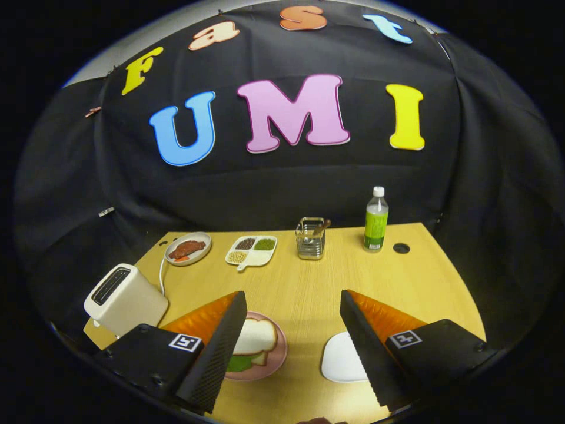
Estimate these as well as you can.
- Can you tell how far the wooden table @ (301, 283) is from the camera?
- 17.8 inches.
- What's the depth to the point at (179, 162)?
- 26.9 inches.
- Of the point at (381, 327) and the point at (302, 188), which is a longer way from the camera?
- The point at (302, 188).
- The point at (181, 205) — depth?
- 31.1 inches.
